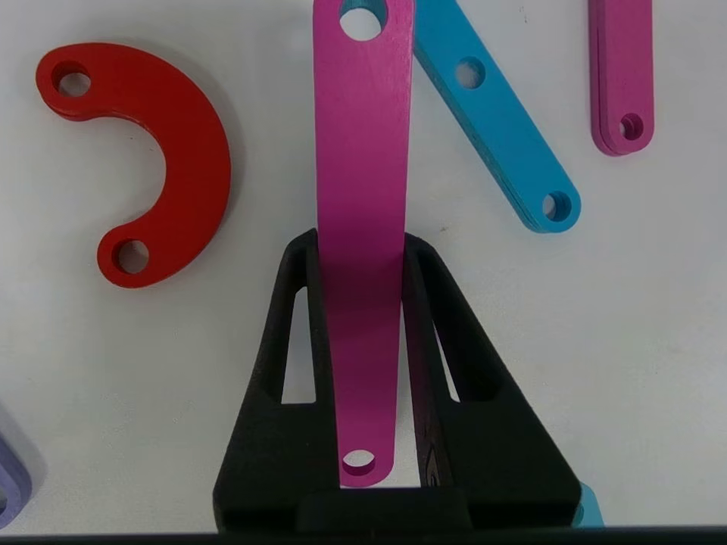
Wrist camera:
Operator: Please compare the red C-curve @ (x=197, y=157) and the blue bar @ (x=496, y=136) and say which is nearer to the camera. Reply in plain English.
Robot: The red C-curve is closer to the camera.
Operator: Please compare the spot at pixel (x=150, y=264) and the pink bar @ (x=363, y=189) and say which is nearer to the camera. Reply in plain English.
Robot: The pink bar @ (x=363, y=189) is closer to the camera.
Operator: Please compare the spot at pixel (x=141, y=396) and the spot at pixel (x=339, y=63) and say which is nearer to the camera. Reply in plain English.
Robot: The spot at pixel (x=339, y=63) is closer to the camera.
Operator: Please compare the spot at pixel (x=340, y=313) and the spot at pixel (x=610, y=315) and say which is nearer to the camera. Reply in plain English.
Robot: The spot at pixel (x=340, y=313) is closer to the camera.
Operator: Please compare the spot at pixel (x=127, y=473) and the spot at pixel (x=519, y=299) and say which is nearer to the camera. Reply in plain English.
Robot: The spot at pixel (x=127, y=473) is closer to the camera.
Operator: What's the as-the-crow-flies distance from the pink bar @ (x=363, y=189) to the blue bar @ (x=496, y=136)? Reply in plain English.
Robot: Approximately 6.4 centimetres.
